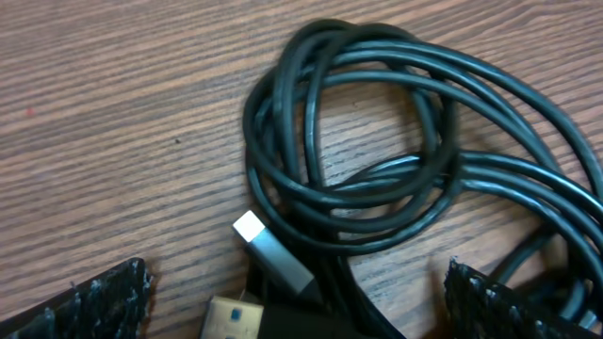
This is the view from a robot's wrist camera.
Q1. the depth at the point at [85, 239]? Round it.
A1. 11 cm

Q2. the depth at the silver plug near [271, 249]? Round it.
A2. 9 cm

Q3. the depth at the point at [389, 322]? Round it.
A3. 10 cm

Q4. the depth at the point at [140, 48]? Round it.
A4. 13 cm

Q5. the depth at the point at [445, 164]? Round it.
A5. 10 cm

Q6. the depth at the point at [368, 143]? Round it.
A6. 12 cm

